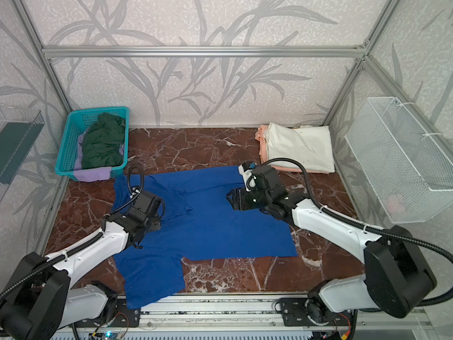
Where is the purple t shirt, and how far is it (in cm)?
(89, 175), 94.5 cm
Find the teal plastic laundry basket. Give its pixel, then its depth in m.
(76, 121), 1.177 m
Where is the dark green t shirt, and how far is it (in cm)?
(102, 141), 108.7 cm
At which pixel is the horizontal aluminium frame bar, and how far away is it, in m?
(338, 51), 0.966 m
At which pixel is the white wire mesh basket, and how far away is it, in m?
(407, 184), 0.789 m
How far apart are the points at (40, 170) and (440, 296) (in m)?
1.16
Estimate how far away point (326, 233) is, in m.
0.55
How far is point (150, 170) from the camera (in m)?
1.08
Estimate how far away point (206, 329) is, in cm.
72.8
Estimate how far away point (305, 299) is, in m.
0.77
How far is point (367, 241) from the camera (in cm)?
46.2
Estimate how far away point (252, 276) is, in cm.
81.9
